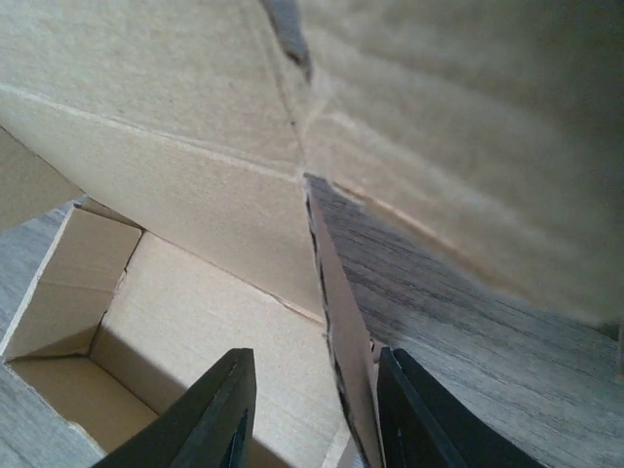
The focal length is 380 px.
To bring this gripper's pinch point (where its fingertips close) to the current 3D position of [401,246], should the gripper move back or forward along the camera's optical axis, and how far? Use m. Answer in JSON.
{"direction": "forward", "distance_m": 0.110}

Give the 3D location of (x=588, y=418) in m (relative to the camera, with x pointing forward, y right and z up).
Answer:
(0.167, 0.124, -0.082)

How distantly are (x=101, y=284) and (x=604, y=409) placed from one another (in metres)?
0.28

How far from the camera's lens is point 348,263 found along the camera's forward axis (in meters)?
0.21

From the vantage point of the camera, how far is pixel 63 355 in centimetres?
23.1

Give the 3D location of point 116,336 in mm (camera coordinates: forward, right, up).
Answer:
(242, -124, -66)

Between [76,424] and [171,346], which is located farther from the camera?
[171,346]

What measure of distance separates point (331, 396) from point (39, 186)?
0.18 meters

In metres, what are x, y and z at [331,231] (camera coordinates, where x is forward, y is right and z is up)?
(0.217, 0.012, 0.001)

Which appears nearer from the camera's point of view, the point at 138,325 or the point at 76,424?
the point at 76,424

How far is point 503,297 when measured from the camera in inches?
7.35

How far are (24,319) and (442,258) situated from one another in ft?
0.74

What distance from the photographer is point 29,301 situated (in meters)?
0.20

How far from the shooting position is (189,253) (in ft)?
0.78

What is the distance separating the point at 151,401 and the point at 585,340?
23.4cm

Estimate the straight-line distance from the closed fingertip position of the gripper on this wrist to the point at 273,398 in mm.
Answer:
126

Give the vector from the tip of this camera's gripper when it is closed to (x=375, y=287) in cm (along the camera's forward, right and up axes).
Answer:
(10.9, 3.4, 0.6)

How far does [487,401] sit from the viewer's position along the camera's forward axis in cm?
17.9

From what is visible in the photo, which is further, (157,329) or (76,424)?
(157,329)

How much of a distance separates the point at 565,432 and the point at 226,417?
0.557ft

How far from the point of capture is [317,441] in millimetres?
196

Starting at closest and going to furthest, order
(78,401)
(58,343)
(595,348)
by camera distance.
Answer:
(595,348)
(78,401)
(58,343)

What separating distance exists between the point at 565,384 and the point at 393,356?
0.445 feet

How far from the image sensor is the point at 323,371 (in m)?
0.20

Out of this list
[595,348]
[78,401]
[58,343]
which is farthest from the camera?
[58,343]

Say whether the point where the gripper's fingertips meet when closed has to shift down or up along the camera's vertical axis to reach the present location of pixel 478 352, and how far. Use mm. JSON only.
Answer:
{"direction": "down", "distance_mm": 23}

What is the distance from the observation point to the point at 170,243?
0.24 meters
